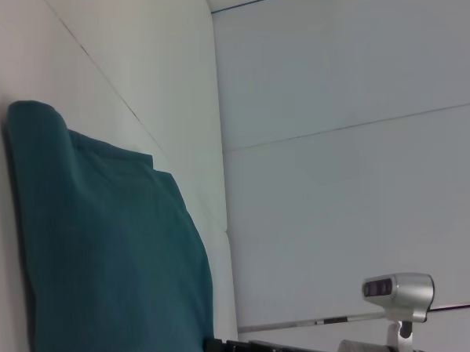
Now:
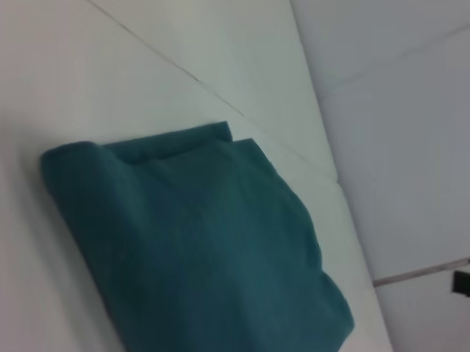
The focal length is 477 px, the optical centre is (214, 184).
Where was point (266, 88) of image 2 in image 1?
[186, 137]
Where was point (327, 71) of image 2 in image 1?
[236, 136]
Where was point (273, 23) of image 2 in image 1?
[201, 83]
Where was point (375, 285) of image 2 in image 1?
[239, 332]
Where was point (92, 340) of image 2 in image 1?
[21, 309]
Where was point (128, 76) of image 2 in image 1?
[85, 96]
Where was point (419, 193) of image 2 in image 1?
[291, 256]
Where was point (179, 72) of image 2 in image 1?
[123, 104]
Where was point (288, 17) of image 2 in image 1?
[213, 81]
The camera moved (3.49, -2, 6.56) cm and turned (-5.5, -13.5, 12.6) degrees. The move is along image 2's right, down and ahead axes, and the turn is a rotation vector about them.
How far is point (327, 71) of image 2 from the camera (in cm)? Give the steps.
In image 1: (236, 136)
Lens distortion: small
Without the rotation = (236, 136) rotated by (5.5, 13.5, -12.6) degrees = (335, 70)
Disparity in x = 335 - 327 = 8 px, too small to triangulate
Depth by eye ≈ 94.3 cm
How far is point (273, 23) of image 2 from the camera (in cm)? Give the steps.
In image 1: (201, 83)
Lens distortion: small
Without the rotation = (201, 83) rotated by (5.5, 13.5, -12.6) degrees = (287, 25)
Disparity in x = 287 - 273 = 14 px
Pixels from centre = 287 - 214 = 73 px
Depth = (focal length × move right - pixels from centre × move ahead) / disparity = (477 × 3.49 - 73 × 6.56) / 14 = (1664.73 - 478.88) / 14 = 1185.85 / 14 = 84.7 cm
